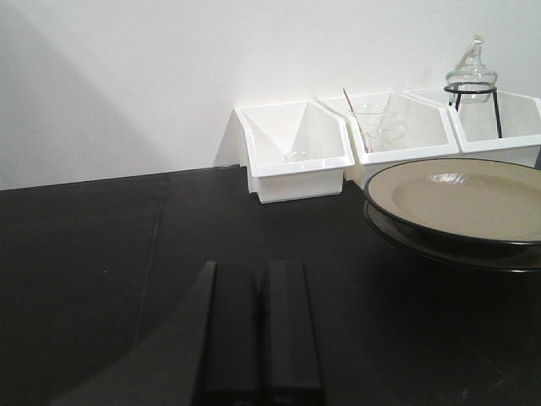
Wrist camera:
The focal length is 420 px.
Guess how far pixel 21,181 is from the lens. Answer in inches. 31.3 inches
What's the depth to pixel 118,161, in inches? 31.9 inches
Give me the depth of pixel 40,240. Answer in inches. 23.2 inches
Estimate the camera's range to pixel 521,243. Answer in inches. 13.7 inches
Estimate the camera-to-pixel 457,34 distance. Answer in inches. 32.0 inches
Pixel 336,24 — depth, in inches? 30.5 inches
